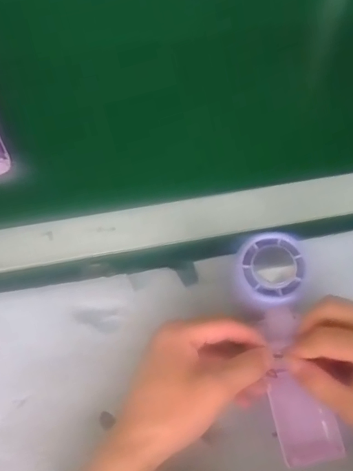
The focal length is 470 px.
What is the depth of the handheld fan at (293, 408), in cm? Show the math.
Opposite edges: (262, 234), (311, 466)
Real span ≈ 17.3 cm
Span in pixels = sqrt((311 - 262)^2 + (466 - 234)^2) = 237 px
Depth = focal length * real span / span in pixels = 470 * 17.3 / 237 = 34.3 cm
